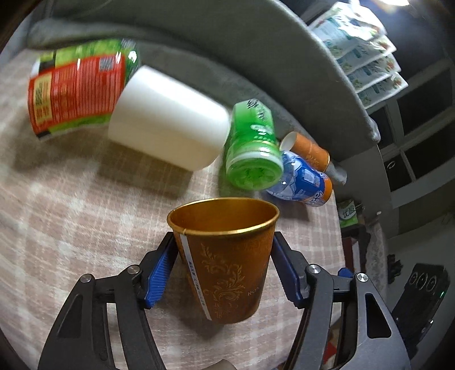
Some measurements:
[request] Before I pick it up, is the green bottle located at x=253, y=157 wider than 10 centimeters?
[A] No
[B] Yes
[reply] [A] No
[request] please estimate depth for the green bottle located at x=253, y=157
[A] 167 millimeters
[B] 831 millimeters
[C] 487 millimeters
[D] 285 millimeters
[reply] [A] 167 millimeters
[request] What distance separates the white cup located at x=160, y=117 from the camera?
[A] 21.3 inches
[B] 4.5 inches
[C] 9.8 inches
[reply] [B] 4.5 inches
